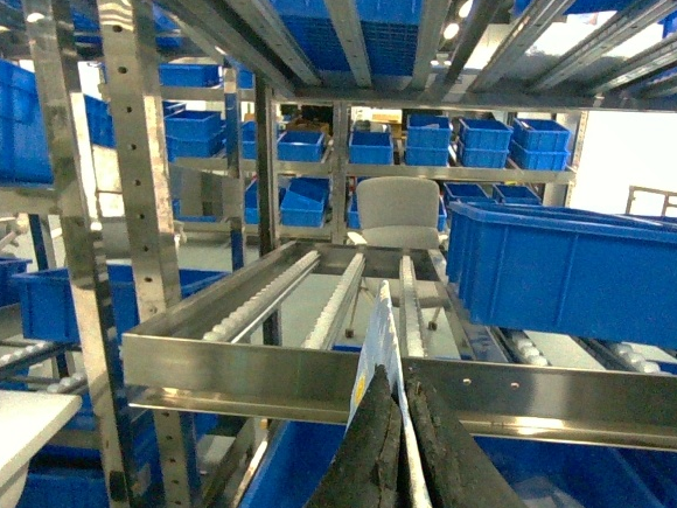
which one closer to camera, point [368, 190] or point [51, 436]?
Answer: Point [368, 190] and point [51, 436] differ in depth, and the closer of them is point [51, 436].
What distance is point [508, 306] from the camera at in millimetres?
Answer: Point [508, 306] appears at a camera distance of 688 mm.
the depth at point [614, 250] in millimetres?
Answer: Point [614, 250] has a depth from the camera of 639 mm.
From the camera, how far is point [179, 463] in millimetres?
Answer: From the viewpoint of this photo, point [179, 463] is 824 mm away.
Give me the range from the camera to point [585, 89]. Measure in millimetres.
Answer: The z-distance from the camera to point [585, 89] is 1187 mm.
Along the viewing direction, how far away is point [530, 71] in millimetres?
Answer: The image puts point [530, 71] at a depth of 1119 mm.
